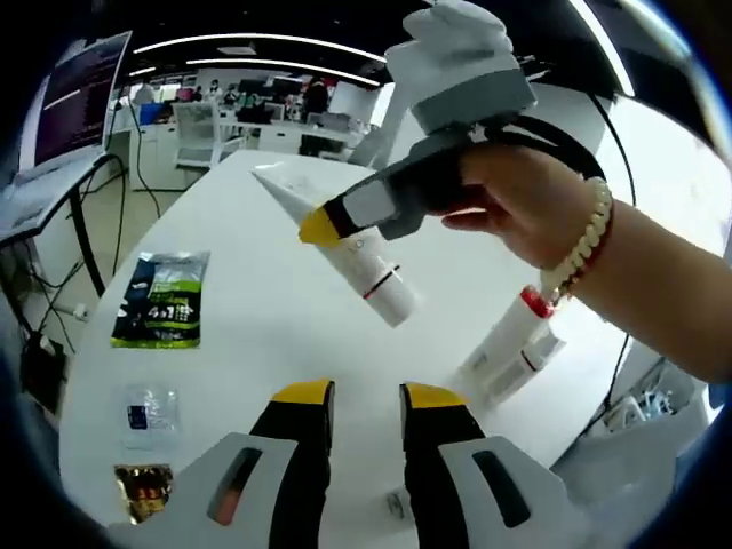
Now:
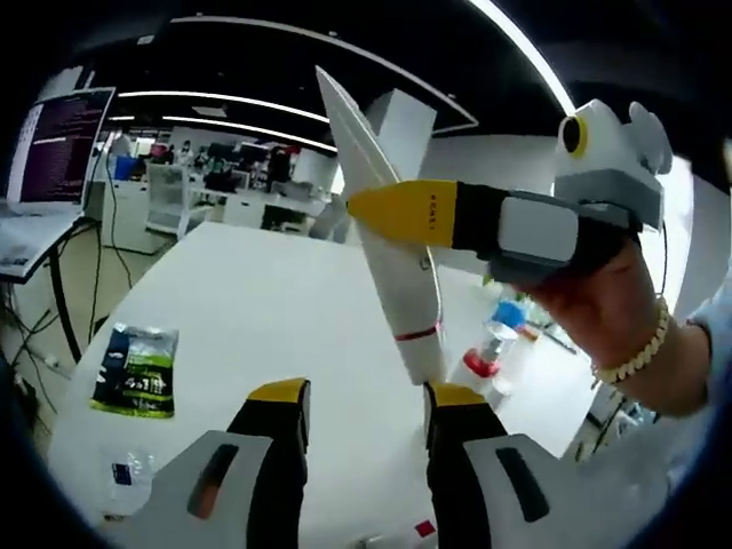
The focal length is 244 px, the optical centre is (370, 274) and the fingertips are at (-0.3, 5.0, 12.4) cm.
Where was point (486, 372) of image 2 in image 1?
[543, 311]
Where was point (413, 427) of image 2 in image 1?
[454, 366]
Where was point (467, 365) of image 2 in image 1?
[525, 301]
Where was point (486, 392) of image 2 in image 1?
[536, 339]
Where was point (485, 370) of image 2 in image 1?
[542, 309]
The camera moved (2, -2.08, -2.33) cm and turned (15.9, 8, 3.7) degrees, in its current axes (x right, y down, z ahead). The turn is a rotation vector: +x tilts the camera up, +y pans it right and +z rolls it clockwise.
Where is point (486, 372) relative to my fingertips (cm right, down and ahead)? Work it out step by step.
Match in image 1: (543, 311)
Lens distortion: too large to triangulate
Depth ≈ 20.9 cm
Right of the camera ≈ 11.6 cm
Down from the camera ≈ 9.7 cm
Offset = (right, down, depth) - fingertips = (11.6, 9.7, 20.9) - (-0.3, 5.0, 12.4) = (11.9, 4.7, 8.5) cm
Would the fingertips close on that exact spot? no
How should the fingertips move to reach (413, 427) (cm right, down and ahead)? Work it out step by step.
Match in image 1: (454, 366)
Lens distortion: too large to triangulate
Depth ≈ 26.5 cm
Right of the camera ≈ 5.5 cm
Down from the camera ≈ 19.6 cm
Offset = (right, down, depth) - fingertips = (5.5, 19.6, 26.5) - (-0.3, 5.0, 12.4) = (5.8, 14.6, 14.1) cm
Would the fingertips close on that exact spot? no
